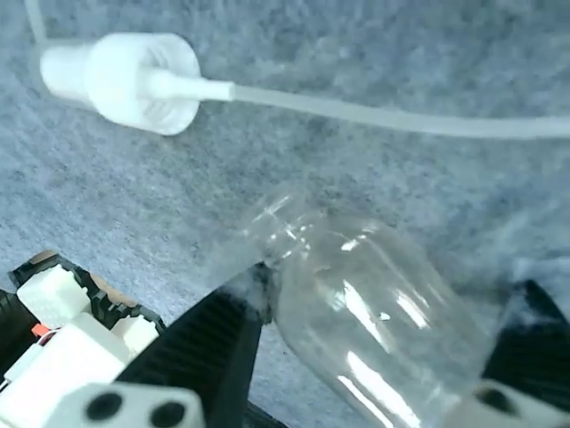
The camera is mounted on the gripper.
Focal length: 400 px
Q: Which is the more faraway one, the point at (196, 167) or the point at (517, 205)?
A: the point at (196, 167)
Q: Distance from camera: which is greater, the point at (256, 396) or the point at (148, 135)?
A: the point at (256, 396)
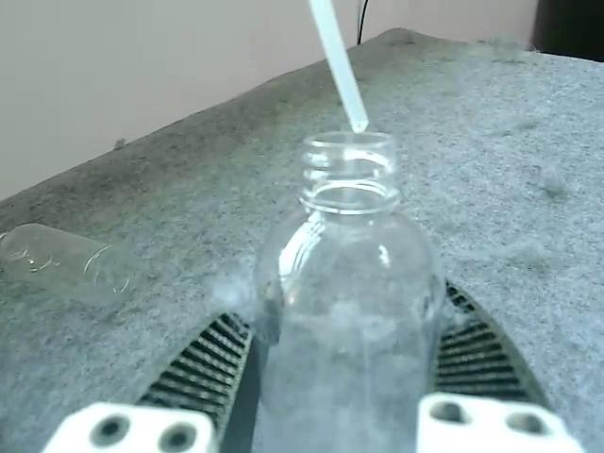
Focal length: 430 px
Q: Which is the more faraway one, the point at (101, 53) or the point at (202, 250)?
A: the point at (101, 53)
Q: Distance from camera: which is greater, the point at (296, 150) or the point at (539, 328)?
A: the point at (296, 150)
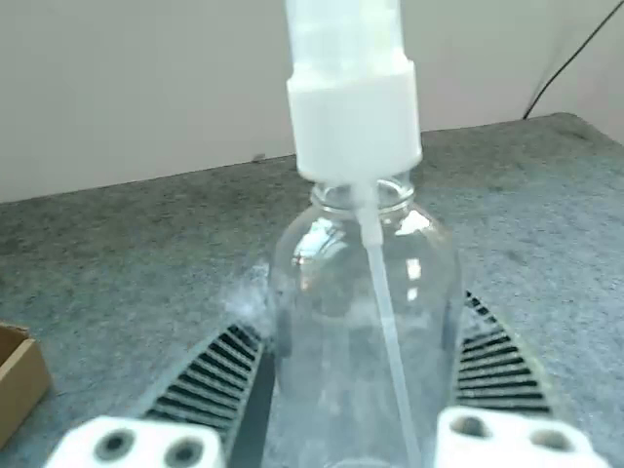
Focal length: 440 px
Q: Which is the more faraway one, the point at (334, 72) or the point at (200, 292)?
A: the point at (200, 292)
Q: Distance from camera: which is greater, the point at (354, 60) or the point at (565, 118)?
A: the point at (565, 118)
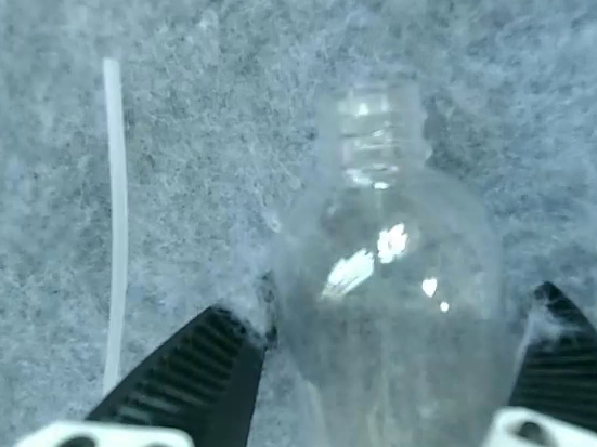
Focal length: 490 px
Q: Which is the more faraway one, the point at (285, 435) or the point at (381, 131)?
A: the point at (285, 435)
